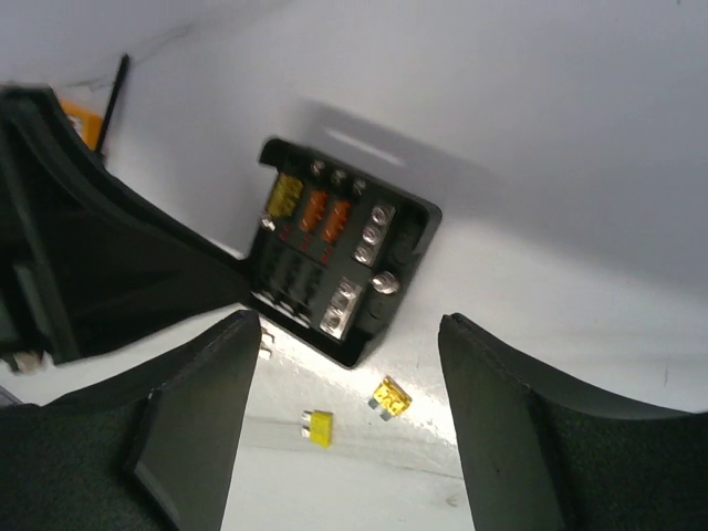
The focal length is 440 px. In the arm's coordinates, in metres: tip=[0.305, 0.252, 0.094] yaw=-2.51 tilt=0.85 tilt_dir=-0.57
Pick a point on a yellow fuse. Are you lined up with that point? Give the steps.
Yellow fuse: pixel (389, 397)
Going straight down, the gripper lands at: (393, 295)
Offset right in the image ≈ -0.010 m
Offset up in the image ≈ -0.060 m
Image right, in the arm's axes = (cos(yaw), sin(yaw)) = (cos(-2.51), sin(-2.51)) = (-0.807, -0.590)
Image up, in the arm's axes = (-sin(yaw), cos(yaw)) = (0.590, -0.807)
Move = offset right * image right + offset up * image up = -0.010 * (-0.807, -0.590) + (-0.060) * (0.590, -0.807) = (-0.027, 0.054) m
New position = tip + move = (0.305, 0.252) + (-0.027, 0.054) = (0.278, 0.306) m
Distance to move = sqrt((-0.027)^2 + 0.054^2) = 0.060 m
Lined up (within 0.02 m)? 0.060 >= 0.02, so no
